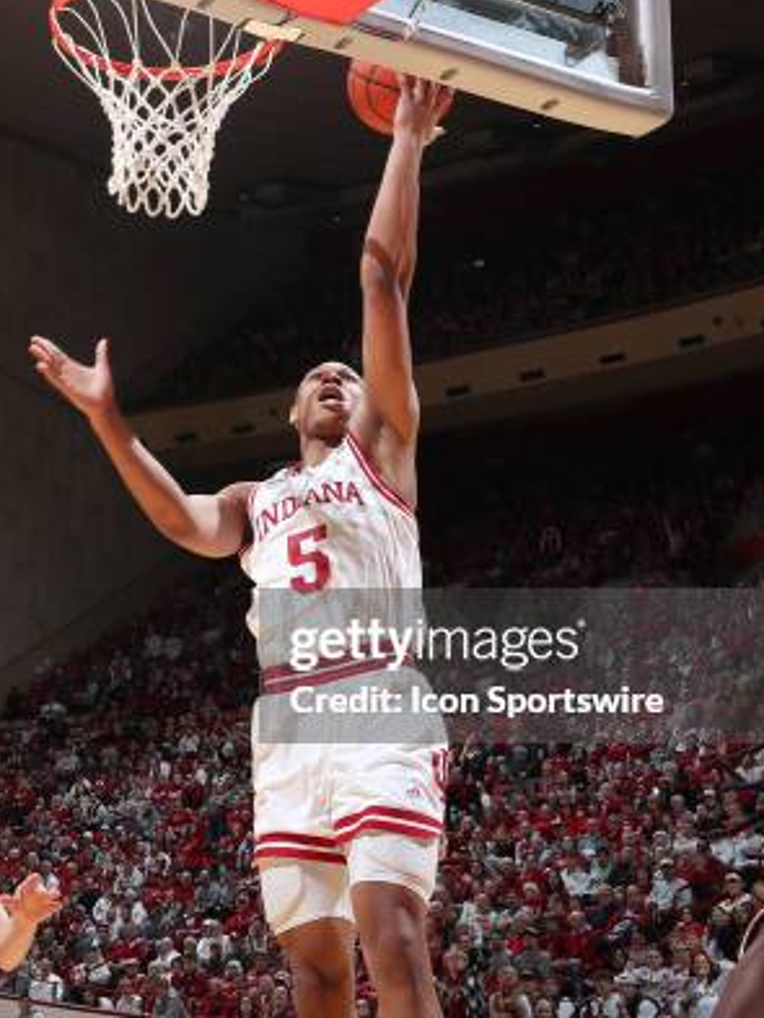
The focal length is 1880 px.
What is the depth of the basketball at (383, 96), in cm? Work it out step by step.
Edges: (347, 70), (447, 111)
Real size ≈ 30.1 cm
Apparent size = √((447 - 347)² + (111 - 70)²) = 108 px
Distance = focal length · real size / apparent size = 1880 · 30.1 / 108 = 524.0 cm
